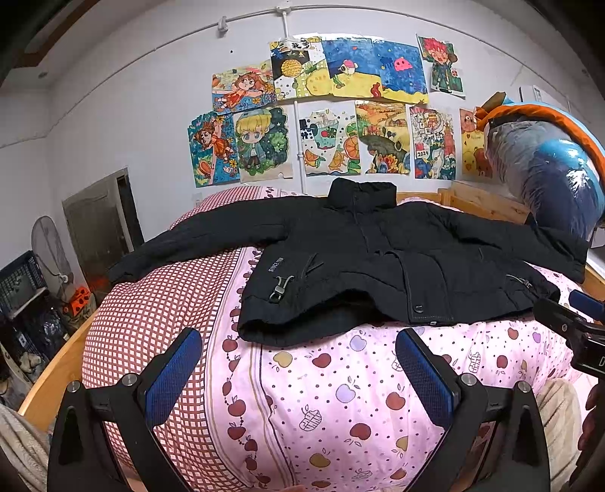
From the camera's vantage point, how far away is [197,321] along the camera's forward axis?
280mm

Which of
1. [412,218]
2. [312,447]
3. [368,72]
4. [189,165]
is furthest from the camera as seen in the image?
[189,165]

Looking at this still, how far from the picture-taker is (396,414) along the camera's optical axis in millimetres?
177

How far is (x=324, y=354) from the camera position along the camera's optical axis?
22.6 centimetres

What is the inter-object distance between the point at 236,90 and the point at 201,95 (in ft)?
0.620

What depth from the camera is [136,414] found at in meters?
0.047

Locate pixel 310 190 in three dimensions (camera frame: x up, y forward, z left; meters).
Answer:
(0.339, 1.072, -0.054)

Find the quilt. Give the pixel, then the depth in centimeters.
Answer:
(340,408), 18.4 centimeters

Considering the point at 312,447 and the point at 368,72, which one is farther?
the point at 368,72

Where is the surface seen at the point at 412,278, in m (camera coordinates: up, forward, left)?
(-0.019, 0.255, -0.135)

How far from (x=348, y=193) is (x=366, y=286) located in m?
0.571

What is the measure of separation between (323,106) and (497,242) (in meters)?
0.899

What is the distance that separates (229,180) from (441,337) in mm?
1100

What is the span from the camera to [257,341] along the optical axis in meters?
0.219

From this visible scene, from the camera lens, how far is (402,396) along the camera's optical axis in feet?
0.609

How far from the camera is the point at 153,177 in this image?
106.3cm

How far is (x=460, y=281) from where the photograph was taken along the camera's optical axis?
24.6 centimetres
